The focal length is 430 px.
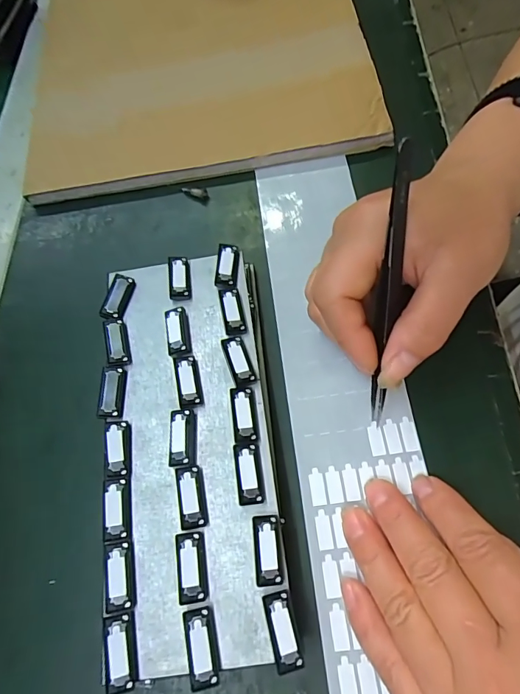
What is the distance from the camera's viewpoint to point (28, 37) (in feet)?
1.263

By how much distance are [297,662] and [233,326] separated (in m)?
0.148

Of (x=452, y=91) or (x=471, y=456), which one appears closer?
(x=471, y=456)

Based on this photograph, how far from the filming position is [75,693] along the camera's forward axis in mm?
188

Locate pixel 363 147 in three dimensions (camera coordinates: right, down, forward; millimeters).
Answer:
(69, -134, 292)

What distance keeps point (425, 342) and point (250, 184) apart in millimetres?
172

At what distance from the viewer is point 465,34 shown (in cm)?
147.3

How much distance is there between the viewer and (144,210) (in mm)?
298

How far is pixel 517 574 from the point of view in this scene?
0.153m

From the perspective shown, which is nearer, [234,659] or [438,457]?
[234,659]

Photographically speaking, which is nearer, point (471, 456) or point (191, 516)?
point (191, 516)

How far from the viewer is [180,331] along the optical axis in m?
0.228

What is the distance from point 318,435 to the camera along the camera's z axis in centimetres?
22.2

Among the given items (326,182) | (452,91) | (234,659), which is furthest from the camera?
(452,91)

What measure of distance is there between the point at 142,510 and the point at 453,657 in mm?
134

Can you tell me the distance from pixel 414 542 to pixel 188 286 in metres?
0.167

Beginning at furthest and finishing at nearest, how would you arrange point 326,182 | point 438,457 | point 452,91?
point 452,91 > point 326,182 > point 438,457

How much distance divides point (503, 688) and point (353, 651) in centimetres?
6.4

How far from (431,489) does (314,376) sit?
79 mm

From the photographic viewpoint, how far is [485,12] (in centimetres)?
147.7

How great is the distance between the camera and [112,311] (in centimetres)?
23.8

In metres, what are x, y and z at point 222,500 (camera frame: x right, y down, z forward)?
(-0.017, 0.070, 0.197)

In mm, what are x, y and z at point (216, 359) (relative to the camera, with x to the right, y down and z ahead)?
(-23, 6, 226)
